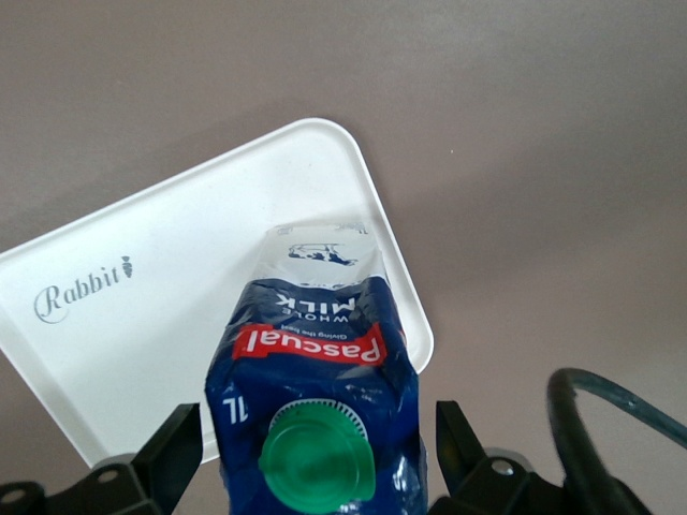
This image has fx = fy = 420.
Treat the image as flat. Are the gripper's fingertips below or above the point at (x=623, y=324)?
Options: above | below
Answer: below
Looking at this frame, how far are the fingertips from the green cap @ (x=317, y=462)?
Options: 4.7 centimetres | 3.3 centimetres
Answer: 4.7 centimetres
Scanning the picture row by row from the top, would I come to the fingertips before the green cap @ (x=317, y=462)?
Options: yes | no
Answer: yes
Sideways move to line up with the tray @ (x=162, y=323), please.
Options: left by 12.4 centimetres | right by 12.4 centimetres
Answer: left by 12.4 centimetres
